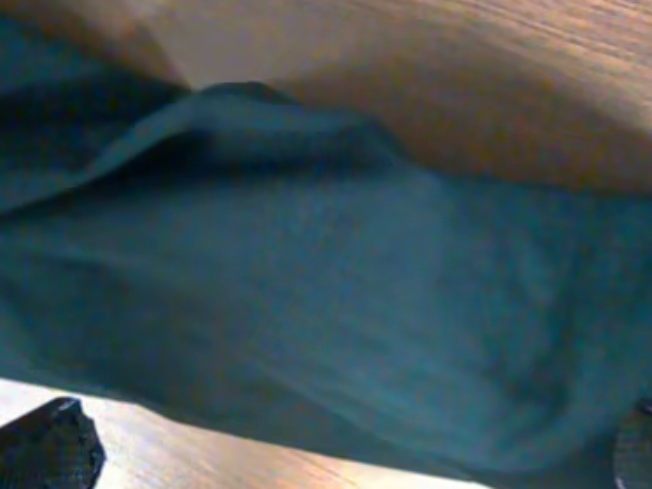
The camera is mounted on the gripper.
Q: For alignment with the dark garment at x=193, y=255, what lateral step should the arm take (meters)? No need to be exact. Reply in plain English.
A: About 0.09 m left.
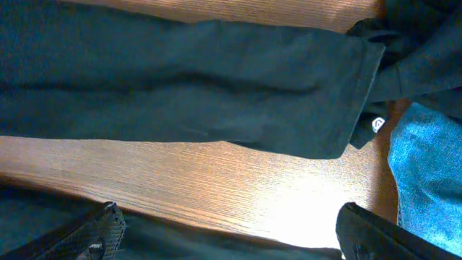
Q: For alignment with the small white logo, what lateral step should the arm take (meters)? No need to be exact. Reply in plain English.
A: About 0.17 m right.
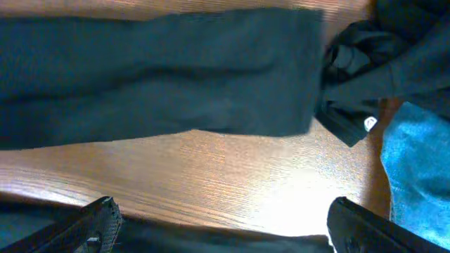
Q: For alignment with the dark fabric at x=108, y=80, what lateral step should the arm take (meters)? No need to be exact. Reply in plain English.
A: About 0.14 m left.
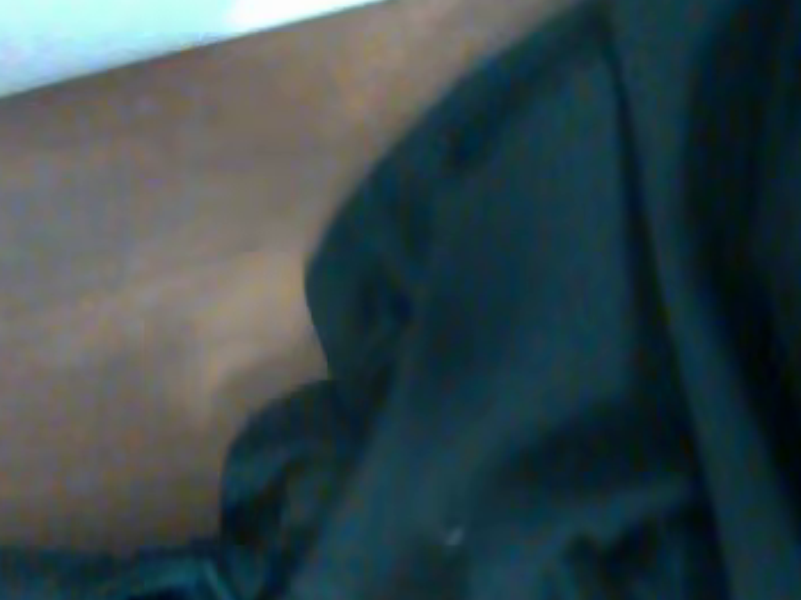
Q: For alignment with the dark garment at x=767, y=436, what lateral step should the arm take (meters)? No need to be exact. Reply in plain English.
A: About 0.05 m right.
